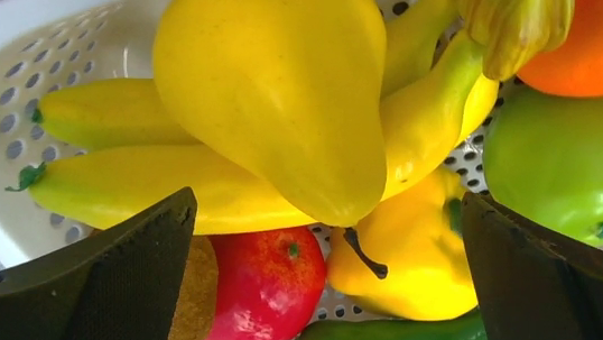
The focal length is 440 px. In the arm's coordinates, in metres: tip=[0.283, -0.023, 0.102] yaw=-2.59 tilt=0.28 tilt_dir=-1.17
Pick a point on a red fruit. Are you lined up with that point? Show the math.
Red fruit: pixel (272, 273)
Where the gripper would land: (332, 197)
Offset right in the picture ≈ -0.029 m
Offset up in the picture ≈ -0.075 m
Picture right, in the arm's axes = (cos(yaw), sin(yaw)) = (cos(-2.59), sin(-2.59)) = (-0.852, -0.524)
Picture up, in the arm's axes = (-sin(yaw), cos(yaw)) = (0.524, -0.852)
Move = offset right × picture right + offset up × picture up = -0.029 × (-0.852, -0.524) + (-0.075) × (0.524, -0.852) = (-0.015, 0.079) m
New position = tip + move = (0.283, -0.023) + (-0.015, 0.079) = (0.268, 0.056) m
Length of the move = √((-0.015)² + 0.079²) = 0.080 m
Lined up (within 0.02 m)? 0.080 ≥ 0.02, so no
